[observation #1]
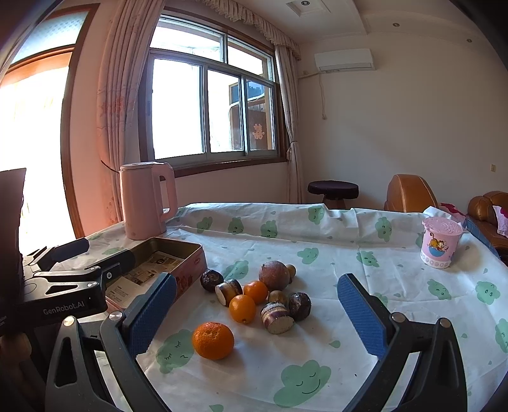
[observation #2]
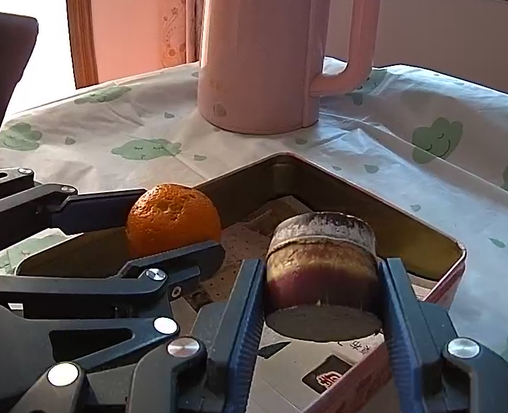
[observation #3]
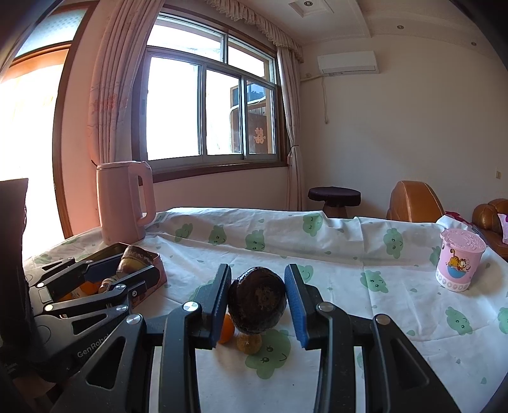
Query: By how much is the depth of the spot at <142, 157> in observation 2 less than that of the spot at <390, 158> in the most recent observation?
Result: 147.1cm.
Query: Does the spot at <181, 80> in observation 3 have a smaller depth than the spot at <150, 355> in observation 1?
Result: No.
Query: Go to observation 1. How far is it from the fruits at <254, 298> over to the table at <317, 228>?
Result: 26.0cm.
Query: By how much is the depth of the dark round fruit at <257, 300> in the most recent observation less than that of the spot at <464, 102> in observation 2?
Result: 24.9cm.
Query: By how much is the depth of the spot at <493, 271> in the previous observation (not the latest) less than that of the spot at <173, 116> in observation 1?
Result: 104.7cm.
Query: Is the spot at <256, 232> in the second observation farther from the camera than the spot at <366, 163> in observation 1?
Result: No.
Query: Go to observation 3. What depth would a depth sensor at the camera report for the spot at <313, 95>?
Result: 216.8cm.
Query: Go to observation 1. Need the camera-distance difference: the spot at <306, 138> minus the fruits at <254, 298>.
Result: 221.3cm.
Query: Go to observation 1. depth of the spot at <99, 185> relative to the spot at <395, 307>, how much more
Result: 65.9cm.
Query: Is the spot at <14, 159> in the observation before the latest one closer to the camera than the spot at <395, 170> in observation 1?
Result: Yes.
